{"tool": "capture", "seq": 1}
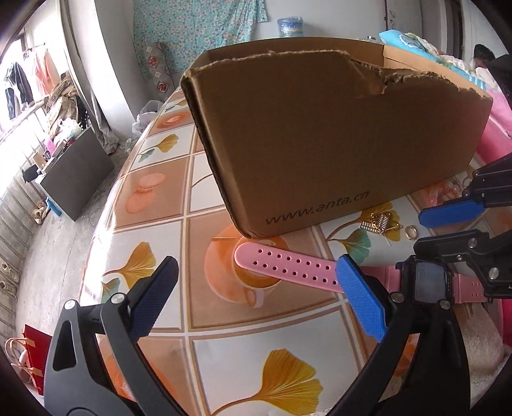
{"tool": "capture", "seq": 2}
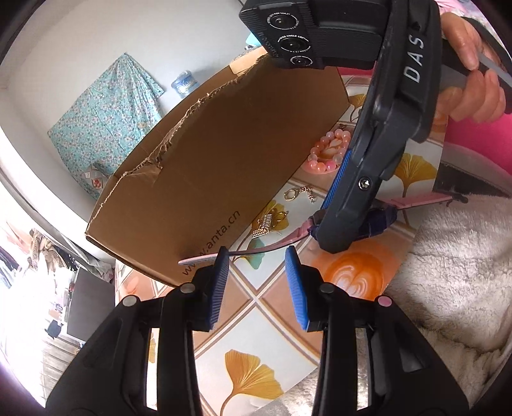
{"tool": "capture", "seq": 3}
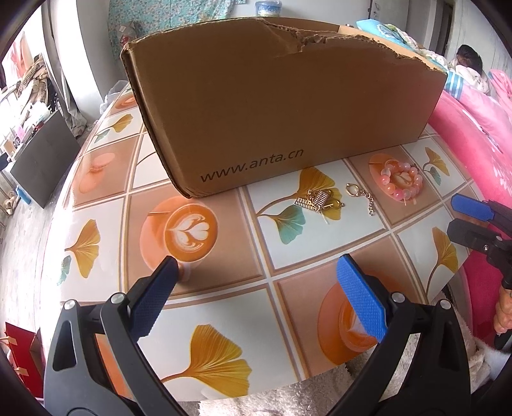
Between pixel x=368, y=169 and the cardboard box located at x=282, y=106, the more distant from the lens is pixel x=368, y=169.
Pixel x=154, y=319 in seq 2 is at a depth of 6 centimeters.
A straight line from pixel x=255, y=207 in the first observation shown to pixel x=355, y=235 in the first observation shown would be 7 centimeters long.
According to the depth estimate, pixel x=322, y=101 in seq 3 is 11 centimeters from the camera.
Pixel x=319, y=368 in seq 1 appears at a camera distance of 7 centimeters.
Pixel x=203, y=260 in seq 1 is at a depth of 13 centimeters.
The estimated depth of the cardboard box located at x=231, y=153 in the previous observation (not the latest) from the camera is 15 centimeters.
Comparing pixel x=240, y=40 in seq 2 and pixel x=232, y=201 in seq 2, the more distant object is pixel x=240, y=40 in seq 2.
